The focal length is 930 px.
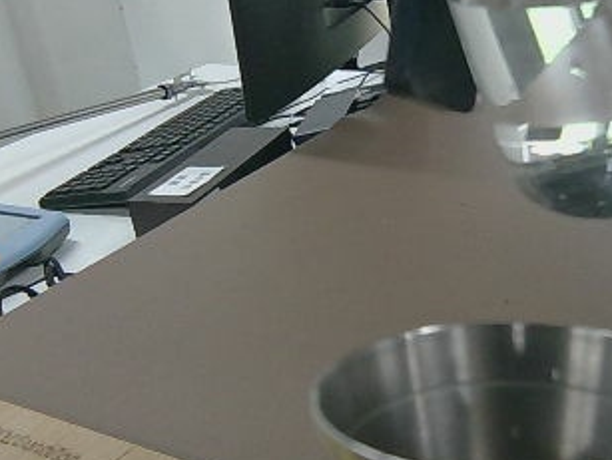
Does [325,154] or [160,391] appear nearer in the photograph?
[160,391]

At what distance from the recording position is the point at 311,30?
1.055m

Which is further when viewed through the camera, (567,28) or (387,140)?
(387,140)

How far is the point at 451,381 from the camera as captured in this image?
31.4 cm

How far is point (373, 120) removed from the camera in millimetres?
1005

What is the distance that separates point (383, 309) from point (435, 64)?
45.8 cm

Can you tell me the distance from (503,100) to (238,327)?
1.597ft

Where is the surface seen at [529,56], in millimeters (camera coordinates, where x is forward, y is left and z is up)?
(155, -38, 30)

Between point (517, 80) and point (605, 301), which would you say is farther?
point (605, 301)

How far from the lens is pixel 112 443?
1.681 feet

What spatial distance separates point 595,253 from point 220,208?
13.66 inches

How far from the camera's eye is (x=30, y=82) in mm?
2650

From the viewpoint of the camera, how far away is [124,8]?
2.381 m

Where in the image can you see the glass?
[581,20]

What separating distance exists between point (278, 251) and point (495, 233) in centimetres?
17.1

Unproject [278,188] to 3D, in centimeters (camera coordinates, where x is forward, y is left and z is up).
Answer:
(86.3, 2.5, 3.9)

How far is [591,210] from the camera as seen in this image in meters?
0.167

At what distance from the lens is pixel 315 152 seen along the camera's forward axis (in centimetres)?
93.8
